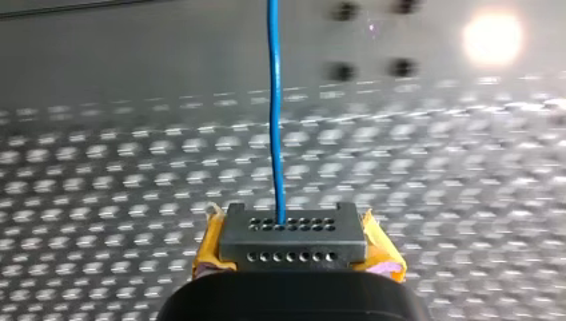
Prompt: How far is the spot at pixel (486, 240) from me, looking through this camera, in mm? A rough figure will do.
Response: 239 mm

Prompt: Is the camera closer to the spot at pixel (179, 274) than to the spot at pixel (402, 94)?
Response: no

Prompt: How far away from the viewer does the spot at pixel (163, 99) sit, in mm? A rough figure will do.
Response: 230 mm

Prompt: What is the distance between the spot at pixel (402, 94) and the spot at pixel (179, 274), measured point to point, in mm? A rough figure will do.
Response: 180 mm

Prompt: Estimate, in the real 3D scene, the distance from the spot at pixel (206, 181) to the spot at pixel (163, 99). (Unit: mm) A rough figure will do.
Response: 53 mm

